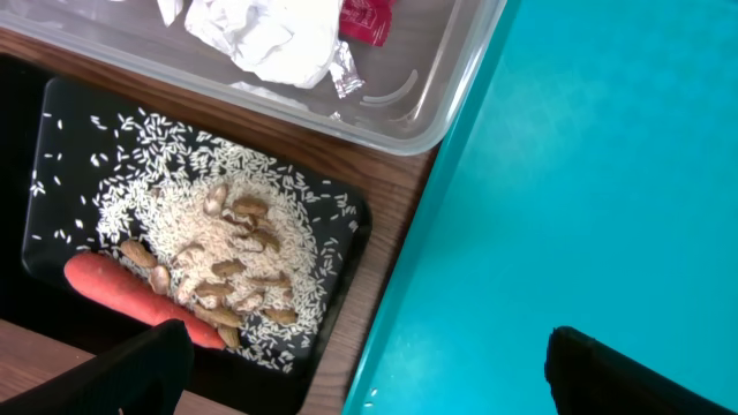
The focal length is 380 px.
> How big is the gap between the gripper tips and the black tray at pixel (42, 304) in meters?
0.338 meters
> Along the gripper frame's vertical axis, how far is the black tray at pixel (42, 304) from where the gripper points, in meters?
down 0.130 meters
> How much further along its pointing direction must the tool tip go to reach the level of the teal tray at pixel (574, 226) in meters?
0.158 meters
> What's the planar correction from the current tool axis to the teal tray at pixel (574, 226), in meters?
right 0.143 meters, down 0.053 meters
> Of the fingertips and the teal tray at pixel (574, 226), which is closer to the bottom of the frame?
the fingertips
